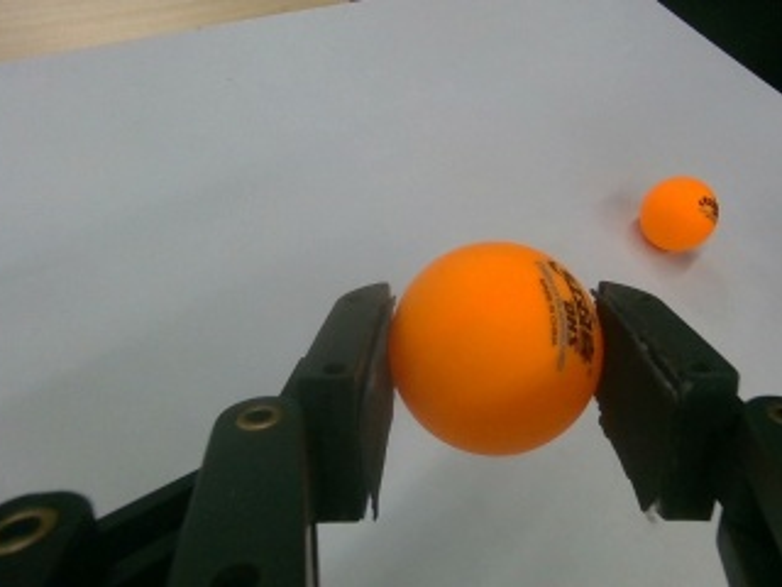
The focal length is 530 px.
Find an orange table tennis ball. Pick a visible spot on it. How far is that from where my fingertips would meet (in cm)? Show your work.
Where the fingertips would meet: pixel (487, 328), depth ≈ 11.4 cm
Orange table tennis ball: pixel (494, 336), depth ≈ 7.5 cm
Ahead = object depth - fingertip depth = 7.5 - 11.4 = -3.9 cm
Right of the fingertips ≈ -0.2 cm
Down from the fingertips ≈ -0.1 cm
Distance = √(ahead² + right² + down²) = √((-3.9)² + (-0.2)² + (-0.1)²) = 3.9 cm
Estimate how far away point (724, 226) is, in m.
0.329
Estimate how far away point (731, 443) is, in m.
0.068
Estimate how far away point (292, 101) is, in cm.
28.6
